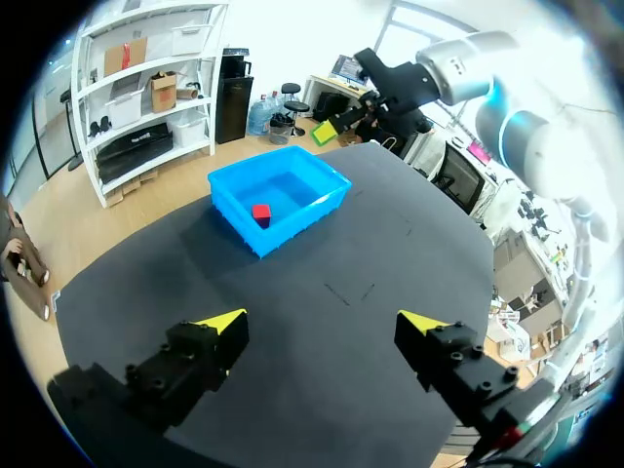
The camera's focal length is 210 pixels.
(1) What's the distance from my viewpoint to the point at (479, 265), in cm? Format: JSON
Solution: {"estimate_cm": 50.5}
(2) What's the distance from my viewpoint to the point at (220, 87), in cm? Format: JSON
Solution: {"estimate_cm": 124.9}
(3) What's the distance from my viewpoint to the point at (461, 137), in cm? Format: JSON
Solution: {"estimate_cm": 210.4}
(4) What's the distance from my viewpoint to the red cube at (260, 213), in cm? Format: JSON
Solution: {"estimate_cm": 33.4}
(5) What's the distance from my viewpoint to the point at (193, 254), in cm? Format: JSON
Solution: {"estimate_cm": 28.6}
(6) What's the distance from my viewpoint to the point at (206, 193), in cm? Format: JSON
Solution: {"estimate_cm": 129.3}
